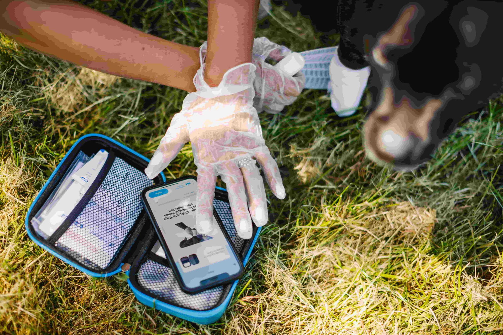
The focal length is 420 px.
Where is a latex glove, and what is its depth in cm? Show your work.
Pixel: (223, 148)
Opposite edges: (203, 44), (241, 237)
Span in the image = √((241 − 203)² + (237 − 44)²) = 197 px
Actual span ≈ 24.1 cm
Distance from the camera = focal length × actual span ÷ span in the image = 420 × 24.1 ÷ 197 = 51.4 cm
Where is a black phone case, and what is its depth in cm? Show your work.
Pixel: (167, 250)
Opposite edges: (149, 186), (218, 285)
Span in the image = √((218 − 149)² + (285 − 186)²) = 121 px
Actual span ≈ 14.1 cm
Distance from the camera = focal length × actual span ÷ span in the image = 420 × 14.1 ÷ 121 = 48.9 cm
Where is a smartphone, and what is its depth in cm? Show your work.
Pixel: (185, 239)
Opposite edges: (157, 184), (220, 284)
Span in the image = √((220 − 157)² + (284 − 184)²) = 118 px
Actual span ≈ 14.1 cm
Distance from the camera = focal length × actual span ÷ span in the image = 420 × 14.1 ÷ 118 = 50.2 cm
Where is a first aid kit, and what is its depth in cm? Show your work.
Pixel: (119, 226)
Opposite edges: (51, 176), (226, 307)
Span in the image = √((226 − 51)² + (307 − 176)²) = 219 px
Actual span ≈ 25.9 cm
Distance from the camera = focal length × actual span ÷ span in the image = 420 × 25.9 ÷ 219 = 49.7 cm
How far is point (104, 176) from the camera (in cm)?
50.9
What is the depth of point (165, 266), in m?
0.50
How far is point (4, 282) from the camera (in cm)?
49.6
